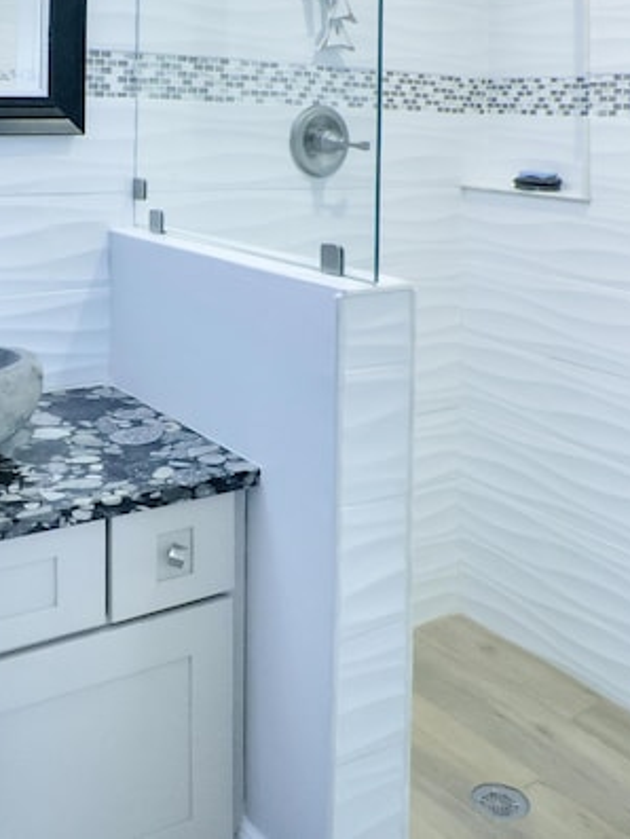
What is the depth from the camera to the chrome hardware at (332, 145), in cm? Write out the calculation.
Opposite edges: (295, 116), (344, 163)
True span across the view ≈ 10.7 cm
Span in the image = √((344 - 295)² + (163 - 116)²) = 68 px
Focal length ≈ 1020 px
Depth = focal length × true span / span in the image = 1020 × 10.7 / 68 = 160.5 cm
